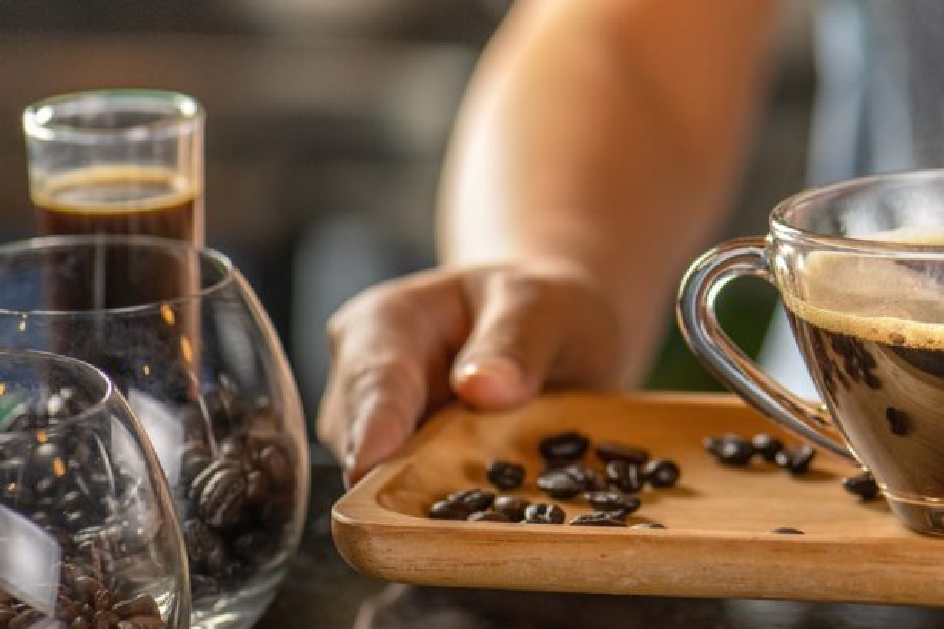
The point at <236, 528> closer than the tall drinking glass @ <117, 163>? yes
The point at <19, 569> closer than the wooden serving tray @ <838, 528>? yes
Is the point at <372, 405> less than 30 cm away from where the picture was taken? no
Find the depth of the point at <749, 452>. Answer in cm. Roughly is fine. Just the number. 72
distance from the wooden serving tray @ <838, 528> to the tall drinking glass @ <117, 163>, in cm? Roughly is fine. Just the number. 22
